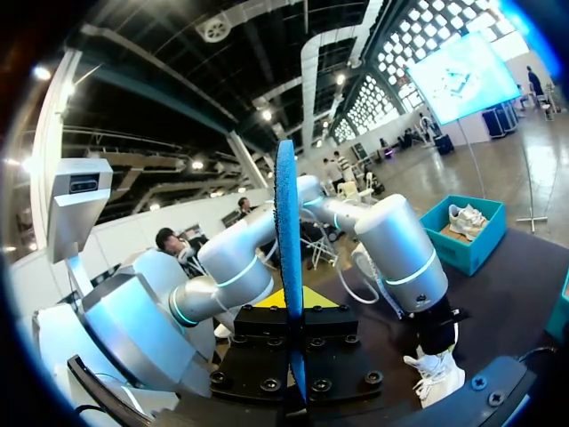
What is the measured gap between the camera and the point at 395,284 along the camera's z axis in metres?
0.243

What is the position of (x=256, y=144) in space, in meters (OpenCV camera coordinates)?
(-1.631, -2.984, 7.004)

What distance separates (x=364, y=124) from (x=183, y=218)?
24.581 feet

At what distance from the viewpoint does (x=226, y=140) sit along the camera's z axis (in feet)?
19.185

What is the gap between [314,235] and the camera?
116.60 inches

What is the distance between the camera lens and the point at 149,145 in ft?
11.484

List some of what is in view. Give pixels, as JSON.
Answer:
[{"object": "insole", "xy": [286, 239]}]

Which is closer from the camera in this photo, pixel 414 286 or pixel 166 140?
pixel 414 286

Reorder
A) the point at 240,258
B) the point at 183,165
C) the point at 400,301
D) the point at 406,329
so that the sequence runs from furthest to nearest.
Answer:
the point at 183,165, the point at 406,329, the point at 240,258, the point at 400,301

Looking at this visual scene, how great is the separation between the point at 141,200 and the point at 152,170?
3.056ft

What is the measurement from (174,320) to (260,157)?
762.8 cm

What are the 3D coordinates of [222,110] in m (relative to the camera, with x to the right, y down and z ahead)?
(-2.200, -3.196, 4.566)

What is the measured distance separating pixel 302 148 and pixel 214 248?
7.299 m

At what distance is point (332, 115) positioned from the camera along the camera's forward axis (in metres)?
7.116

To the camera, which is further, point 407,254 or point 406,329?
point 406,329

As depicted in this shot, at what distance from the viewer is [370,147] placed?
22.391 feet

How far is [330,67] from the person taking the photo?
4805mm

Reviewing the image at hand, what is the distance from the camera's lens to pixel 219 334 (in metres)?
1.660
